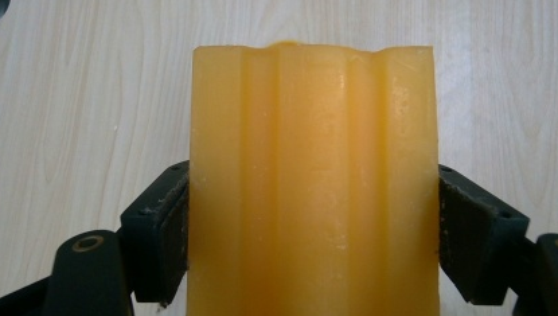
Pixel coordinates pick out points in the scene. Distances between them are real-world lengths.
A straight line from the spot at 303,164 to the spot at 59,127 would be ten inches long.
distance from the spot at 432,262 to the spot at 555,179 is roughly seven inches
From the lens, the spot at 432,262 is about three inches away.
